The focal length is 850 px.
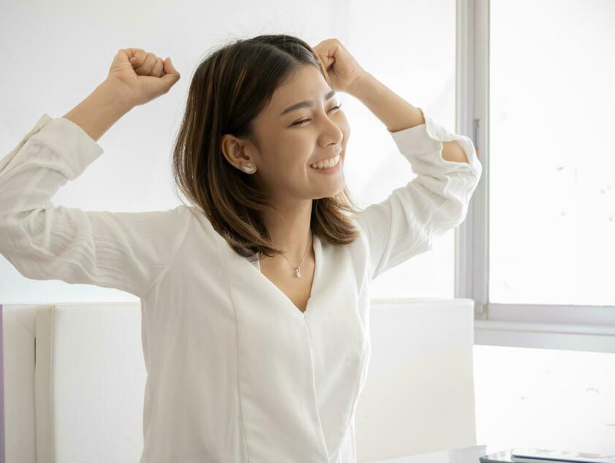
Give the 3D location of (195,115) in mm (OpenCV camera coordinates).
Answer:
(-187, -194, 1429)

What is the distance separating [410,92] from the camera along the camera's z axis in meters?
2.94

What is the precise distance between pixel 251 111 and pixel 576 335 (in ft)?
5.80

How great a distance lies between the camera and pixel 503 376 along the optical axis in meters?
2.97

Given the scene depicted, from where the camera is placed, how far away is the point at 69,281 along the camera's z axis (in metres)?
1.20

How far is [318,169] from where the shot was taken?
4.49 feet

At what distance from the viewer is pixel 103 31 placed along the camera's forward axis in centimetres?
198

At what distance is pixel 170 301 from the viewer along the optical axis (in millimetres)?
1290

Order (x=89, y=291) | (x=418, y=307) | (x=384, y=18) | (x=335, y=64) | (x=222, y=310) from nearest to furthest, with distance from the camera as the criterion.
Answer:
(x=222, y=310)
(x=335, y=64)
(x=89, y=291)
(x=418, y=307)
(x=384, y=18)

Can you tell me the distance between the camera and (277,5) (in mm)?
2397

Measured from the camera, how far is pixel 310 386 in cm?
127

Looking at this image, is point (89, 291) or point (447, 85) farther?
point (447, 85)

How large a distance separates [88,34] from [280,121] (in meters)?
0.78

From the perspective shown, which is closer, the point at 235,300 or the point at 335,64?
the point at 235,300

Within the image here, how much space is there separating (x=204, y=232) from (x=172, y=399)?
0.84 ft

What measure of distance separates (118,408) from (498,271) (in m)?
1.75

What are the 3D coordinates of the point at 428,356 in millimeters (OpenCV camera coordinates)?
(338, 347, 2381)

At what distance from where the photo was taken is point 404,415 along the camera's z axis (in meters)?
2.31

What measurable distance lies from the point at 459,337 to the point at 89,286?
1.09 m

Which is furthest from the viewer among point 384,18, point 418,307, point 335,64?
point 384,18

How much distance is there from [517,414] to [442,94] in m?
1.14

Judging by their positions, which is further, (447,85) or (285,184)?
(447,85)

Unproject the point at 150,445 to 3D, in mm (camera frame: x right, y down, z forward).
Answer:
(-234, 318, 1274)
